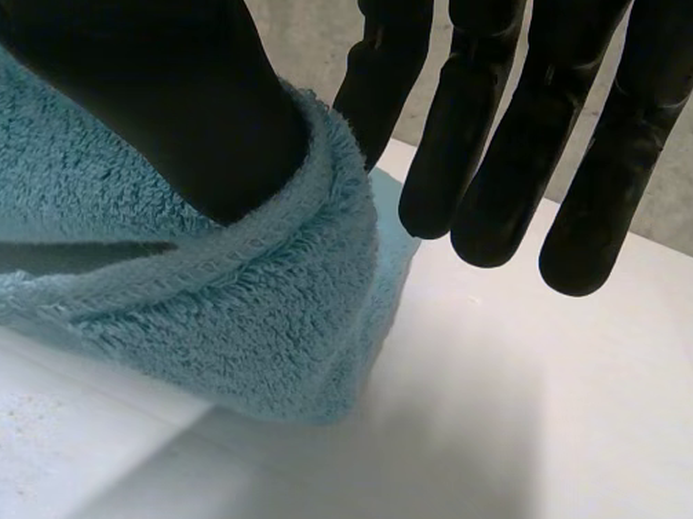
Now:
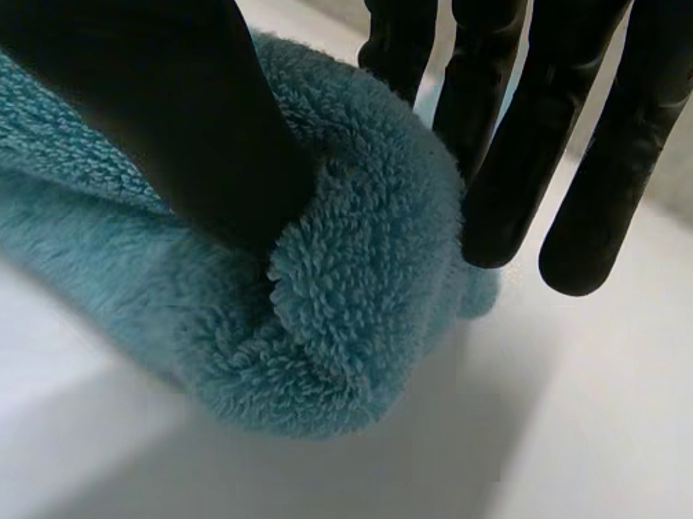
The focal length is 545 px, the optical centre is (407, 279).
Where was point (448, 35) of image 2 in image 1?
hidden
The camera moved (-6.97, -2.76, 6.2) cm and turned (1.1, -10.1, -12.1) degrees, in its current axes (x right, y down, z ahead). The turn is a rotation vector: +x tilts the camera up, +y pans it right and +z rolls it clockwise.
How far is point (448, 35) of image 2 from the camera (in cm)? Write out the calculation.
In image 1: hidden, so can't triangulate
Estimated depth ~ 63.7 cm
